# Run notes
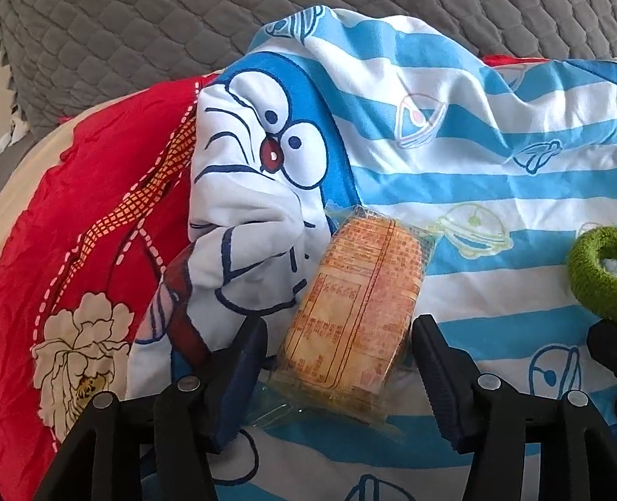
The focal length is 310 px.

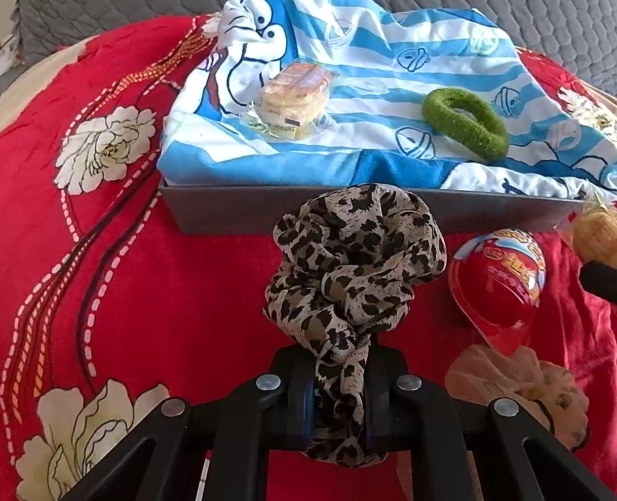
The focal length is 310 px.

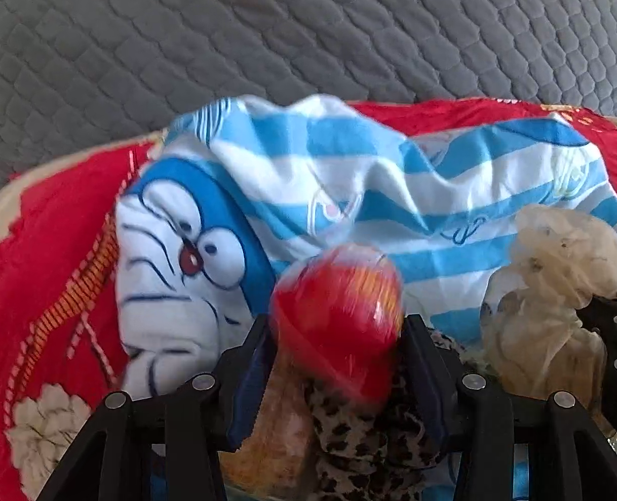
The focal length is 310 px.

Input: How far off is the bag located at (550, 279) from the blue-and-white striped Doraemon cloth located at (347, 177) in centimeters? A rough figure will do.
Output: About 11 centimetres, straight-line.
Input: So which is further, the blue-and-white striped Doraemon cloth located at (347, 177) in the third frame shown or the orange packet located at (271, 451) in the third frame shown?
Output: The blue-and-white striped Doraemon cloth is the farther one.
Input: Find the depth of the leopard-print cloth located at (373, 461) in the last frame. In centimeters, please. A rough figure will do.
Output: Roughly 9 centimetres.
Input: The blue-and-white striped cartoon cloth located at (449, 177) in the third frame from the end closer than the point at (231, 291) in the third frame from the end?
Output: no
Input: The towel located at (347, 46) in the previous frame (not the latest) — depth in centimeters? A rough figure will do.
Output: It's roughly 26 centimetres from the lens.
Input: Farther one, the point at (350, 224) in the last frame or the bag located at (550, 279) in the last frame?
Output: The point at (350, 224) in the last frame is further away.
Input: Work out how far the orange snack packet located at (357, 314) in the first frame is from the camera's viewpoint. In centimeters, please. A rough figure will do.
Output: 10 centimetres.
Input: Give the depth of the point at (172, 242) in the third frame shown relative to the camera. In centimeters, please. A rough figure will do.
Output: Roughly 14 centimetres.
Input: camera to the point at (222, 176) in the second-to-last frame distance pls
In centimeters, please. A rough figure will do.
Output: 13 centimetres or so.
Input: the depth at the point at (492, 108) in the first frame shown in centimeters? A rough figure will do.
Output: Its depth is about 13 centimetres.
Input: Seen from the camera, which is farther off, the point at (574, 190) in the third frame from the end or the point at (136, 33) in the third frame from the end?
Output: The point at (136, 33) in the third frame from the end.
